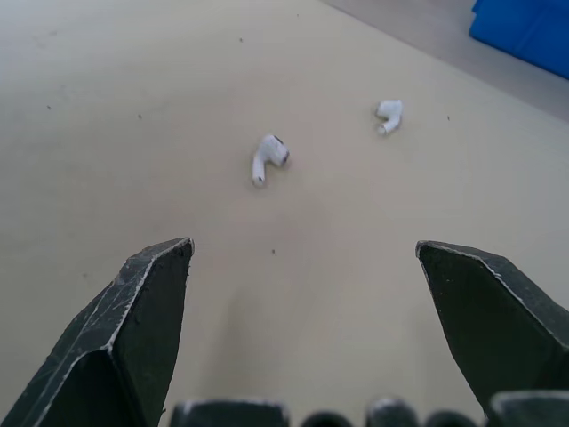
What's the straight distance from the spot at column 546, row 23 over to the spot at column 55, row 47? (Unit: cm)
About 37.9 centimeters apart.
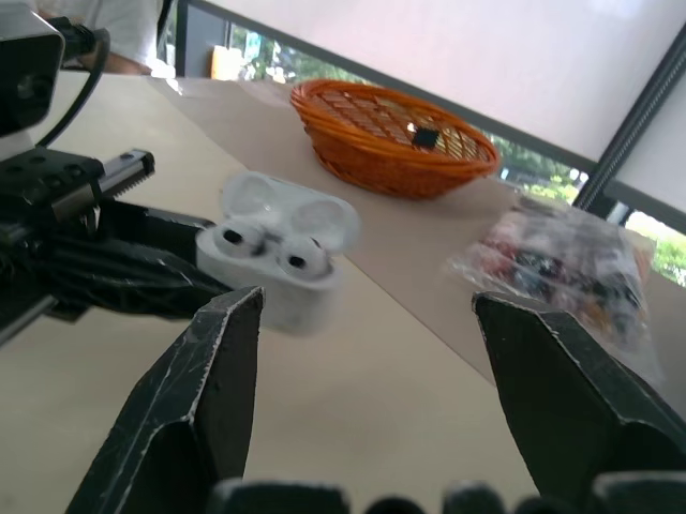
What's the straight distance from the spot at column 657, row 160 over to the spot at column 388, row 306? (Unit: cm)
About 57.0 centimeters apart.
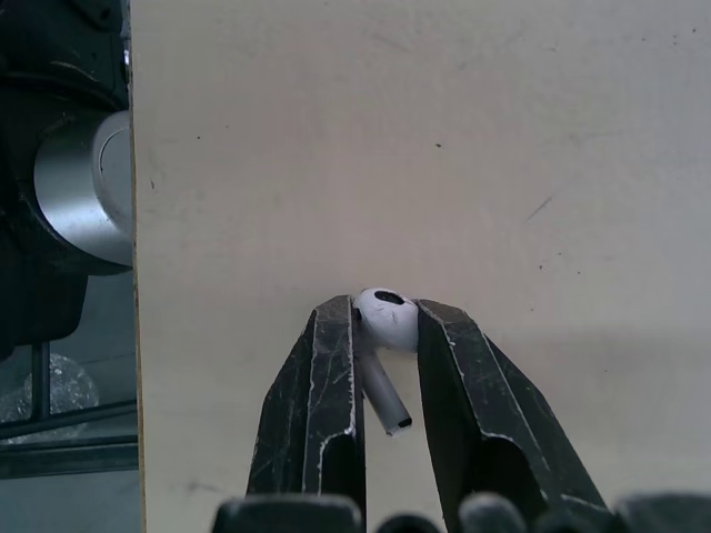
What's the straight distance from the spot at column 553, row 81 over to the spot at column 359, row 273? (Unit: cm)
About 6.3 centimeters apart.
